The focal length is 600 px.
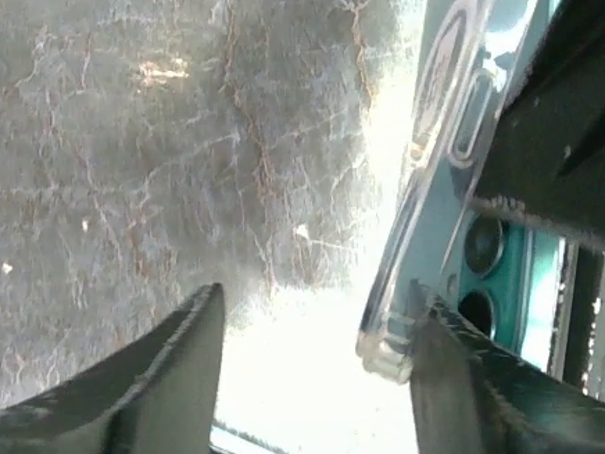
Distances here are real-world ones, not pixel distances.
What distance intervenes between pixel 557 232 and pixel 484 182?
0.02 m

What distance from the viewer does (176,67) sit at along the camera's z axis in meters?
0.20

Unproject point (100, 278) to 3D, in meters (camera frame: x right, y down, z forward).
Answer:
(-0.065, 0.017, 0.196)

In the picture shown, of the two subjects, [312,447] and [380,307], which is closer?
[380,307]

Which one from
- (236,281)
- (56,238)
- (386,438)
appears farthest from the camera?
(386,438)

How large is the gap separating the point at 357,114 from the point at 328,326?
0.262ft

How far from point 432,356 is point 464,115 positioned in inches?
2.00

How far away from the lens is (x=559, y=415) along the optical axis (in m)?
0.07

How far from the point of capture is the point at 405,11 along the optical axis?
0.744ft

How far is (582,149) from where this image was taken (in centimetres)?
10.1

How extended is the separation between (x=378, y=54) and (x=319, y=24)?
0.03m

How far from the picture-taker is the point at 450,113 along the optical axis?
127 mm

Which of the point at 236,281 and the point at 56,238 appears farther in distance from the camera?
the point at 236,281

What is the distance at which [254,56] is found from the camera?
20.8cm

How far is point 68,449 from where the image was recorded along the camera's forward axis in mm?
56

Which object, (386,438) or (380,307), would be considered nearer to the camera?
(380,307)

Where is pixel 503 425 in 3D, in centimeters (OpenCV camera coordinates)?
(2.3, 2.3, 6.9)

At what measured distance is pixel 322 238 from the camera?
22.1 centimetres

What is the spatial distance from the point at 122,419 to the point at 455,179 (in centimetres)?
8.1

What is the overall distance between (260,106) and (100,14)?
0.191ft

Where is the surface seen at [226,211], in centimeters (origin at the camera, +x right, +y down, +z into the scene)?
(-2.6, -0.5, 20.8)

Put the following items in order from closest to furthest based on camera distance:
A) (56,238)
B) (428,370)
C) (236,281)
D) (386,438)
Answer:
1. (428,370)
2. (56,238)
3. (236,281)
4. (386,438)

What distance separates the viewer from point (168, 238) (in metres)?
0.20
